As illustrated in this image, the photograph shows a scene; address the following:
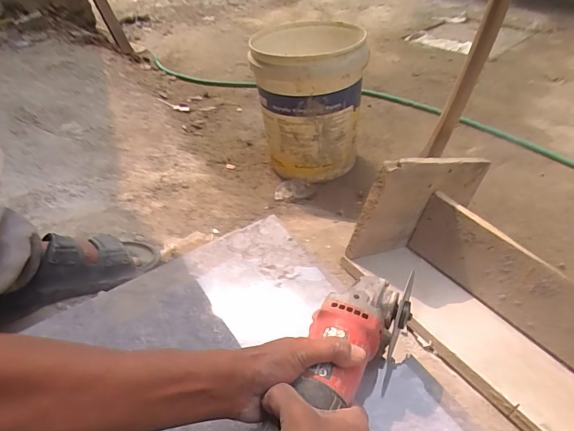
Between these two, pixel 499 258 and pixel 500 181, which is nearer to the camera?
pixel 499 258

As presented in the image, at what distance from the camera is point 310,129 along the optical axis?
1.022m

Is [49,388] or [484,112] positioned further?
[484,112]

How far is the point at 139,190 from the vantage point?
95.9 centimetres

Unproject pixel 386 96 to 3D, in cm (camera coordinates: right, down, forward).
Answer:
(40.1, -48.3, 156.2)

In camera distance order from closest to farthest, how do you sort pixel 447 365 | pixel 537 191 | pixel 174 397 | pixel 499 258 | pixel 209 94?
1. pixel 174 397
2. pixel 447 365
3. pixel 499 258
4. pixel 537 191
5. pixel 209 94

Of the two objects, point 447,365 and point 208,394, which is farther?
point 447,365

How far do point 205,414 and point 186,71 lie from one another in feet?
5.997

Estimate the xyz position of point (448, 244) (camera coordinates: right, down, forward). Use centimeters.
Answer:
(27.9, 4.9, 66.6)

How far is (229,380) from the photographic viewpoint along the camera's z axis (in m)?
0.315

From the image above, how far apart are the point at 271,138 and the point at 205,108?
57.2cm

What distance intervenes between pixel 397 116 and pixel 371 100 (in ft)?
0.426

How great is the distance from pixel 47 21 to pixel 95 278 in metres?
2.004

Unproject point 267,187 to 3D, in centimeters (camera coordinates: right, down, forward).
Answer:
(-5.7, -8.3, 114.0)

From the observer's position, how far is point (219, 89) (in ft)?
5.643

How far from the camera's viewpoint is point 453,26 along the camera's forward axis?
235.1 cm

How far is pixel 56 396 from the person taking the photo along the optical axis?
0.269 m

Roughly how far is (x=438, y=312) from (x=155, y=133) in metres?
1.039

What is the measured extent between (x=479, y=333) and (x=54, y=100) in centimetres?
145.7

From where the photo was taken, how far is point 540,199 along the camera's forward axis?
1.007 meters

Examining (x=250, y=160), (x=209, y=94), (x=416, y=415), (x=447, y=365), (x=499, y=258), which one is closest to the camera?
(x=416, y=415)

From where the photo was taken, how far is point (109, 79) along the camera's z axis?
1.644m

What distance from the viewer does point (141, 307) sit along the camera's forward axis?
0.511 m
